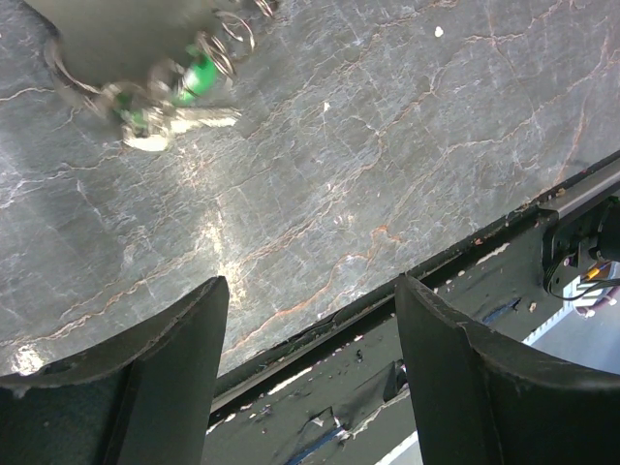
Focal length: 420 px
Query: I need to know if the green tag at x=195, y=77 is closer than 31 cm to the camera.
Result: Yes
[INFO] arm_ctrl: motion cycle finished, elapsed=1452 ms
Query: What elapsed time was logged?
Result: 1452 ms
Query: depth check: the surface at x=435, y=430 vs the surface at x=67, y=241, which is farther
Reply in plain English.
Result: Given the surface at x=435, y=430 and the surface at x=67, y=241, the farther one from the lens is the surface at x=67, y=241.
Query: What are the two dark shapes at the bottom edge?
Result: They are the black fingers of the gripper.
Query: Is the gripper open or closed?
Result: It's open.
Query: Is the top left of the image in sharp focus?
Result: No, it's blurry.
